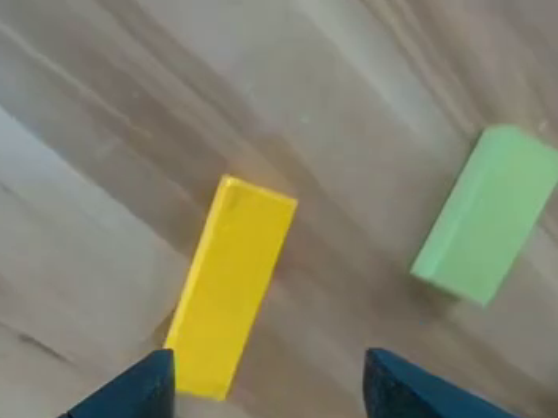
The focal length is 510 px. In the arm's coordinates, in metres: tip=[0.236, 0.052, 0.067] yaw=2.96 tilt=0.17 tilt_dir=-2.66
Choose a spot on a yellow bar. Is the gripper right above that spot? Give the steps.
Yellow bar: pixel (229, 287)
Spot straight below the gripper: (233, 286)
Offset right in the picture ~ -0.001 m
Offset up in the picture ~ 0.000 m
Picture right, in the arm's axes = (cos(yaw), sin(yaw)) = (cos(2.96), sin(2.96)) = (-0.984, 0.181)
Picture up, in the arm's axes = (-sin(yaw), cos(yaw)) = (-0.181, -0.984)
Move = offset right * picture right + offset up * picture up = -0.001 * (-0.984, 0.181) + 0.000 * (-0.181, -0.984) = (0.001, 0.000) m
Target = tip + move = (0.236, 0.052) + (0.001, 0.000) = (0.237, 0.052) m
Length of the move = sqrt(0.001**2 + 0.000**2) = 0.001 m
Lined up (within 0.02 m)? 0.001 < 0.02, so yes
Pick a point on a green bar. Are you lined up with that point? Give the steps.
Green bar: pixel (491, 235)
Spot straight below the gripper: (233, 286)
Offset right in the picture ~ 0.097 m
Offset up in the picture ~ 0.015 m
Picture right, in the arm's axes = (cos(yaw), sin(yaw)) = (cos(2.96), sin(2.96)) = (-0.984, 0.181)
Picture up, in the arm's axes = (-sin(yaw), cos(yaw)) = (-0.181, -0.984)
Move = offset right * picture right + offset up * picture up = 0.097 * (-0.984, 0.181) + 0.015 * (-0.181, -0.984) = (-0.098, 0.003) m
Target = tip + move = (0.236, 0.052) + (-0.098, 0.003) = (0.138, 0.055) m
Length of the move = sqrt((-0.098)**2 + 0.003**2) = 0.098 m
Lined up (within 0.02 m)? 0.098 >= 0.02, so no
